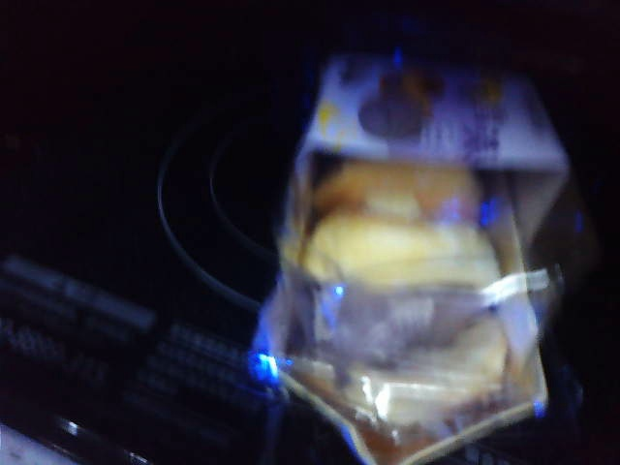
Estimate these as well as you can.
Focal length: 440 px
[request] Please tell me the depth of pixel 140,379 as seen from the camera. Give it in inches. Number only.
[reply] 5.2
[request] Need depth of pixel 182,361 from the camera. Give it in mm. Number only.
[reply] 136
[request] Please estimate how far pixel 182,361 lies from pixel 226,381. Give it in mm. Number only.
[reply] 15
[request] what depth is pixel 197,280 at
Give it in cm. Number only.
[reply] 15.4
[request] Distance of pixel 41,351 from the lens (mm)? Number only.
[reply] 136
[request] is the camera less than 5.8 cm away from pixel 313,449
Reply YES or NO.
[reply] NO
